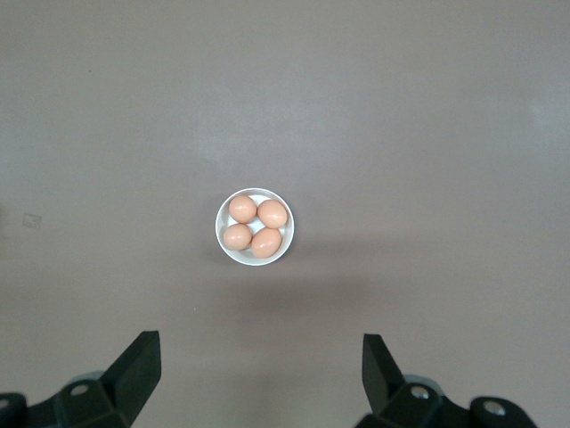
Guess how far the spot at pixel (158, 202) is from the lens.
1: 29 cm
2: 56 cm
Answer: 2
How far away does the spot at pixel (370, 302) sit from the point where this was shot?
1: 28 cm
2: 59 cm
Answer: 2
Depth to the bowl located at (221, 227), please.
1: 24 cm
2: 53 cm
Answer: 2
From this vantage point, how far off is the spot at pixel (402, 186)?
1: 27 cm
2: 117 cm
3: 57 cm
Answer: 3
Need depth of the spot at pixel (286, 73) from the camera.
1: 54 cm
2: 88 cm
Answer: 1
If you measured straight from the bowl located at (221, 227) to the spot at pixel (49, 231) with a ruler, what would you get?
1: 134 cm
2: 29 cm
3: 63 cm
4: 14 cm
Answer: 2
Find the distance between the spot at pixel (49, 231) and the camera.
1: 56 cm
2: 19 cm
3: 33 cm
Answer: 1
